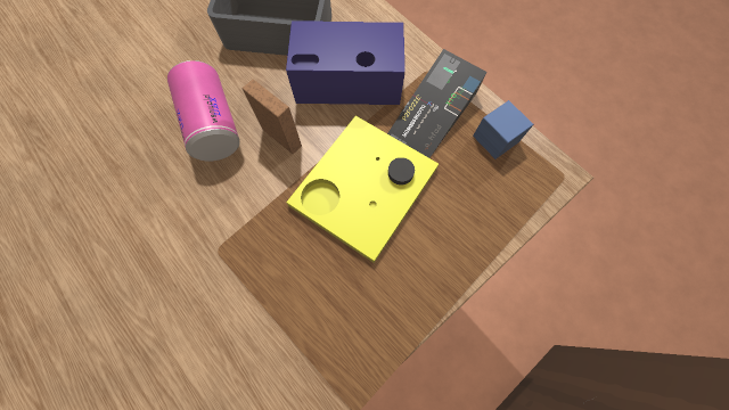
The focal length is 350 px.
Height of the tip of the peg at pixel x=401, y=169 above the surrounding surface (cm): 1
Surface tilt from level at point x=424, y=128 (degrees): 18
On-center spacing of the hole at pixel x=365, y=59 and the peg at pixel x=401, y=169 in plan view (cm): 15
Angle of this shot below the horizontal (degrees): 70
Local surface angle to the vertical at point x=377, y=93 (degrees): 0
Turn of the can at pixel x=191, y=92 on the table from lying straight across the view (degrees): 68
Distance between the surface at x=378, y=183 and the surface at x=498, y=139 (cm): 16
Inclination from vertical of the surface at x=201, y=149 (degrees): 0
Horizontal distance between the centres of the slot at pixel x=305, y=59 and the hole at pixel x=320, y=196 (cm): 17
